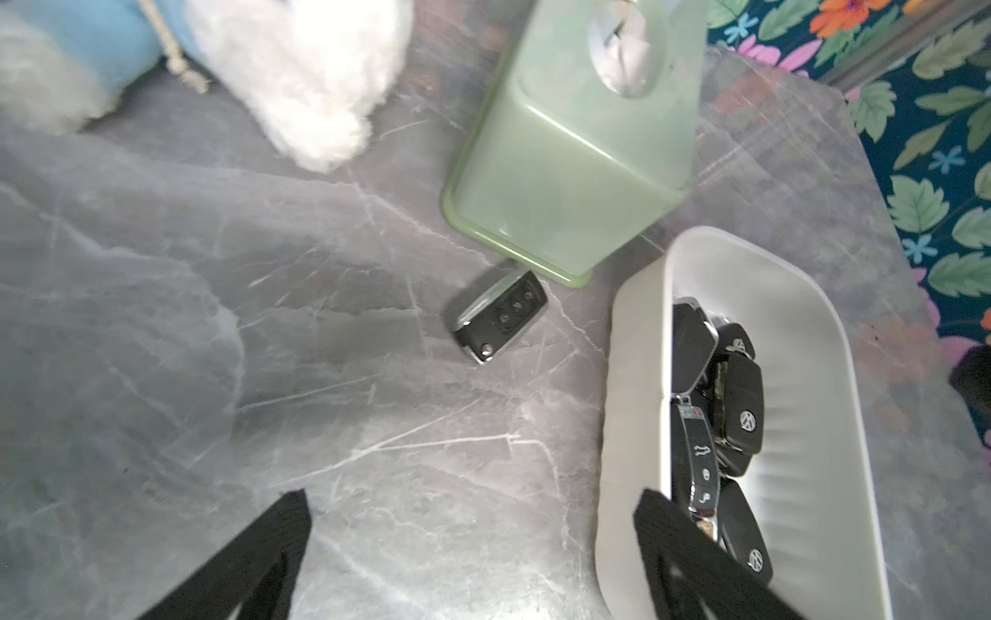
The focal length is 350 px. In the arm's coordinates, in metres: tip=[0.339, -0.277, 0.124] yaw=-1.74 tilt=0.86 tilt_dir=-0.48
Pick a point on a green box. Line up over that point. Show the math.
Green box: at (563, 177)
Spot straight below the gripper: (414, 475)
Error right in the picture ≈ 0.052 m
Error up in the picture ≈ 0.134 m
Picture right, in the arm's axes = (cos(yaw), sin(yaw)) = (cos(-1.74), sin(-1.74)) = (-0.168, -0.986)
Picture up, in the arm's axes = (-sin(yaw), cos(yaw)) = (0.986, -0.168)
Move = error right * picture right + error up * picture up = 0.052 * (-0.168, -0.986) + 0.134 * (0.986, -0.168) = (0.123, -0.074) m
New position = tip + move = (0.339, -0.277) + (0.123, -0.074) = (0.462, -0.351) m
Distance to move = sqrt(0.123^2 + (-0.074)^2) = 0.144 m
Lined up before the move (within 0.02 m)? 0.144 >= 0.02, so no
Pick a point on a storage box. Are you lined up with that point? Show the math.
Storage box: at (633, 376)
Spot straight below the gripper: (414, 475)
Error right in the picture ≈ 0.123 m
Error up in the picture ≈ 0.051 m
Picture right, in the arm's axes = (cos(yaw), sin(yaw)) = (cos(-1.74), sin(-1.74)) = (-0.168, -0.986)
Picture up, in the arm's axes = (-sin(yaw), cos(yaw)) = (0.986, -0.168)
Move = error right * picture right + error up * picture up = 0.123 * (-0.168, -0.986) + 0.051 * (0.986, -0.168) = (0.030, -0.130) m
New position = tip + move = (0.339, -0.277) + (0.030, -0.130) = (0.369, -0.407) m
Distance to move = sqrt(0.030^2 + (-0.130)^2) = 0.133 m
Lined up (within 0.02 m)? 0.133 >= 0.02, so no
